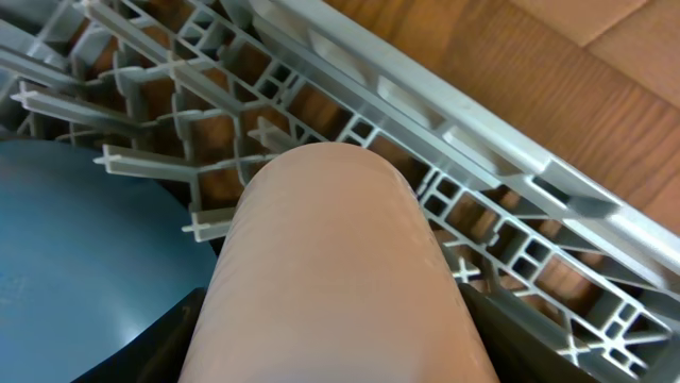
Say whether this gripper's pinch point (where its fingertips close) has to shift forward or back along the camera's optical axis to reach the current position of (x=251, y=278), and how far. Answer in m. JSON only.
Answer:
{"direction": "back", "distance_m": 0.020}

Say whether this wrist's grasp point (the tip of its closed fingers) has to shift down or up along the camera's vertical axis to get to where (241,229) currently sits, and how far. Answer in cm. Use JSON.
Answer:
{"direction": "up", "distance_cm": 2.4}

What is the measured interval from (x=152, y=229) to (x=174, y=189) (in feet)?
0.201

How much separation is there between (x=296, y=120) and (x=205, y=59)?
0.080 meters

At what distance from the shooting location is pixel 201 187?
0.813 feet

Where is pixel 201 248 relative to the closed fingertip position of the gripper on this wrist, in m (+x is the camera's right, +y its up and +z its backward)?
(-0.077, 0.002, -0.100)

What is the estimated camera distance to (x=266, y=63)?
0.244 metres

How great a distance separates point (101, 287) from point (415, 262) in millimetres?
144

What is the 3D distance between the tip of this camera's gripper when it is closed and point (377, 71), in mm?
108

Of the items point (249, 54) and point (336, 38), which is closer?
point (336, 38)

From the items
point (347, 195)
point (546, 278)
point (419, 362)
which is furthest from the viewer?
point (546, 278)

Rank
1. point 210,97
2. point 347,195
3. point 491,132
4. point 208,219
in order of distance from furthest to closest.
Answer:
1. point 210,97
2. point 208,219
3. point 491,132
4. point 347,195

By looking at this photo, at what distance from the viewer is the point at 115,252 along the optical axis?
156mm

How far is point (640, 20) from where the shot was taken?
0.228 m

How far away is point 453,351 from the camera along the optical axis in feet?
0.212

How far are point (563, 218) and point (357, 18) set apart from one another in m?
0.184

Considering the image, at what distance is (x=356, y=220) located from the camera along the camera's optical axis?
0.085 m

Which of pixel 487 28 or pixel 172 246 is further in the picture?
pixel 487 28

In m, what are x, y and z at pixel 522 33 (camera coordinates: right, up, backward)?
(0.128, 0.107, -0.235)

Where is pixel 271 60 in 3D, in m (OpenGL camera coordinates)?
(-0.046, 0.091, -0.241)

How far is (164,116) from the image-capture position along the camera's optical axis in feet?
0.780

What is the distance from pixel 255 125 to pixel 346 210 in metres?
0.173

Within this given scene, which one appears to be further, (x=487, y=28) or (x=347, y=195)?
(x=487, y=28)

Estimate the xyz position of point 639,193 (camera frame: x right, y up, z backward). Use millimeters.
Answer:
(200, -2, -225)

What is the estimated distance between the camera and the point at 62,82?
0.233 m

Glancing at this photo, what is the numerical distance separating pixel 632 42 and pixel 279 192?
27.1 centimetres

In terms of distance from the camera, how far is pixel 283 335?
62mm
